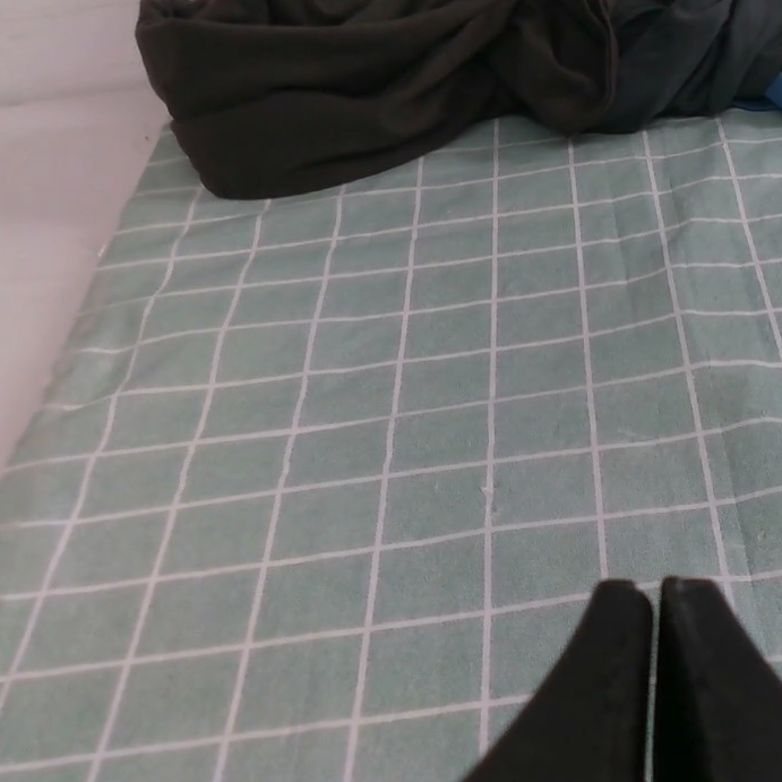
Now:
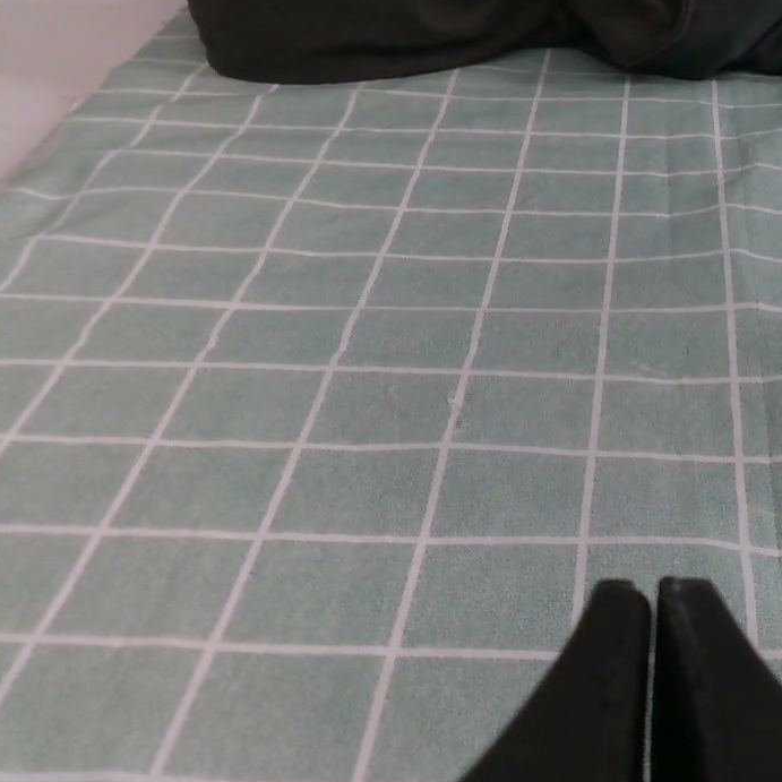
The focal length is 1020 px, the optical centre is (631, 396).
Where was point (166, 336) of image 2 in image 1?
[248, 469]
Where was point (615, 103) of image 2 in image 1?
[563, 171]
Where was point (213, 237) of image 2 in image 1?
[259, 368]
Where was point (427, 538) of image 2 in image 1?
[490, 609]
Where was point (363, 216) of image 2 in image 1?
[377, 326]
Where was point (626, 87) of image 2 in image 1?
[570, 152]
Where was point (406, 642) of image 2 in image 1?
[493, 694]
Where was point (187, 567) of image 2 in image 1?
[320, 663]
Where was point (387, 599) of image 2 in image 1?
[472, 664]
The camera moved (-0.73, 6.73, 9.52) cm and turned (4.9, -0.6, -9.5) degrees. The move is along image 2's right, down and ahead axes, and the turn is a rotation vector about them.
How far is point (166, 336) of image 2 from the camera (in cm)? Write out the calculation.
In image 1: (248, 469)
Lens distortion: small
Without the rotation = (248, 469) rotated by (-4.9, 0.6, 9.5) degrees = (243, 493)
Disparity in y = 493 - 336 = 157 px
Pixels from centre = 493 - 396 = 97 px
Depth = (focal length · move down - pixels from centre · move ahead) / disparity = (1020 · 6.73 - 97 · 9.52) / 157 = (6864.6 - 923.44) / 157 = 5941.16 / 157 = 37.8 cm
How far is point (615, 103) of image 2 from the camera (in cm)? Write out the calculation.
In image 1: (563, 171)
Lens distortion: small
Without the rotation = (563, 171) rotated by (-4.9, 0.6, 9.5) degrees = (605, 254)
Disparity in y = 254 - 103 = 151 px
Pixels from centre = 254 - 396 = -142 px
Depth = (focal length · move down - pixels from centre · move ahead) / disparity = (1020 · 6.73 - (-142) · 9.52) / 151 = (6864.6 - (-1351.84)) / 151 = 8216.44 / 151 = 54.4 cm
